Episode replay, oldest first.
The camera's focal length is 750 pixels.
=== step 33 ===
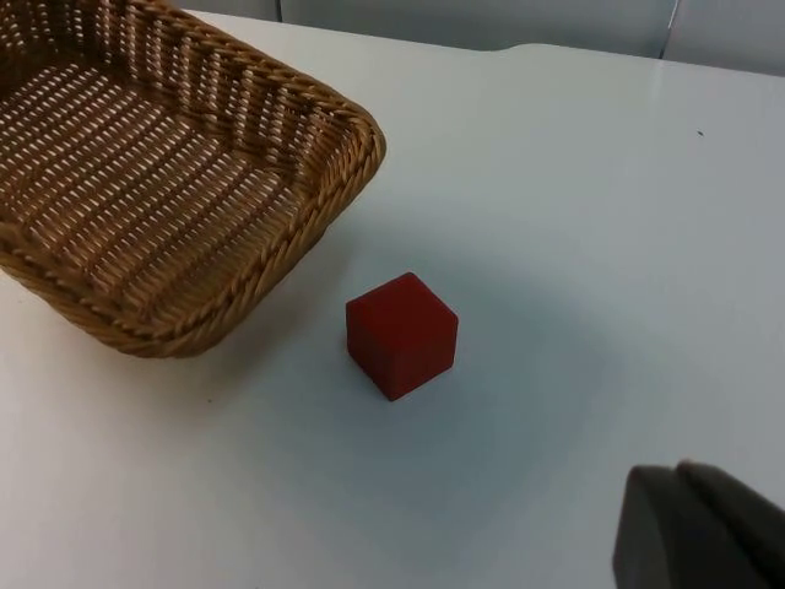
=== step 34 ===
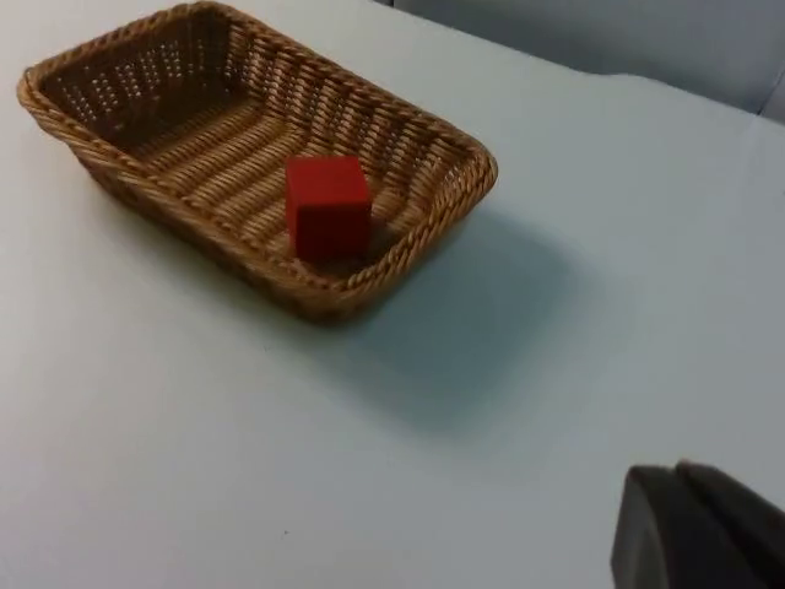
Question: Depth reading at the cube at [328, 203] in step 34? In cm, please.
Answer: 49.2 cm

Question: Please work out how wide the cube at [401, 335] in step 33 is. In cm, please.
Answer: 7.1 cm

